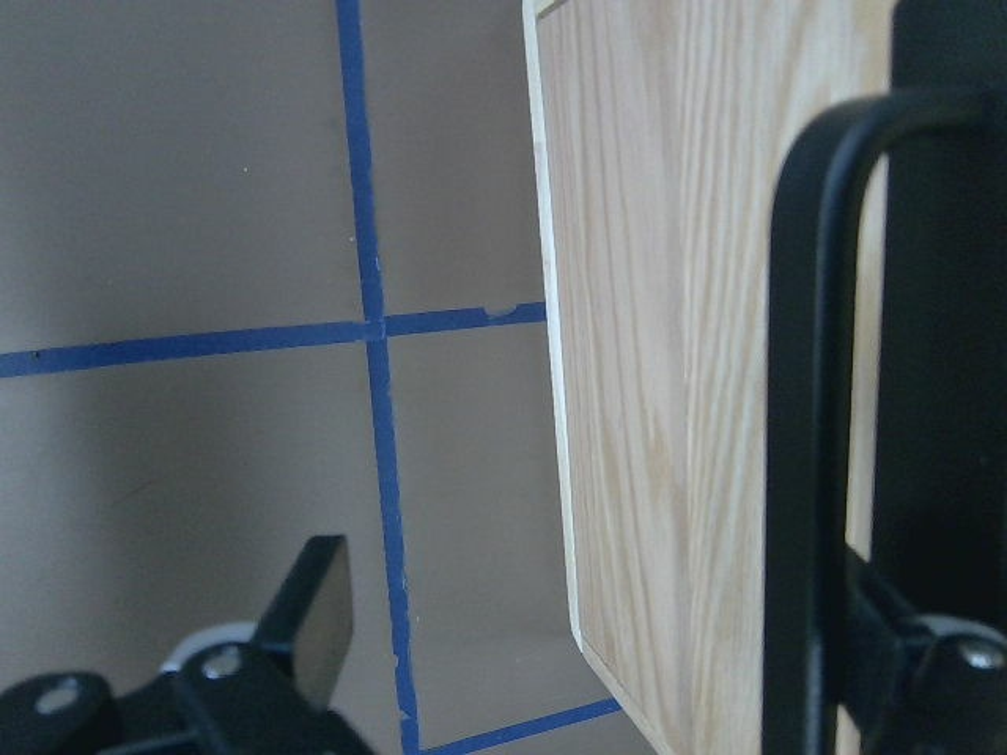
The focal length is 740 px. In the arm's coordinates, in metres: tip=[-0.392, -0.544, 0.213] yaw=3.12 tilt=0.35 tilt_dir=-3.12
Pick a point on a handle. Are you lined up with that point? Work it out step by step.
Handle: at (803, 441)
Where the gripper would land: (400, 383)
Error right in the picture ≈ 0.018 m
Error up in the picture ≈ 0.036 m, after correcting for the viewing angle (in raw pixels, the point is below the landing spot)
Picture right, in the arm's axes = (cos(yaw), sin(yaw)) = (cos(3.12), sin(3.12)) = (-1.000, 0.022)
Picture up, in the arm's axes = (-sin(yaw), cos(yaw)) = (-0.022, -1.000)
Move = error right · picture right + error up · picture up = 0.018 · (-1.000, 0.022) + 0.036 · (-0.022, -1.000) = (-0.019, -0.036) m
New position = tip + move = (-0.392, -0.544) + (-0.019, -0.036) = (-0.411, -0.580) m
Length of the move = √((-0.019)² + (-0.036)²) = 0.041 m
Lined up (within 0.02 m)? 0.041 ≥ 0.02, so no
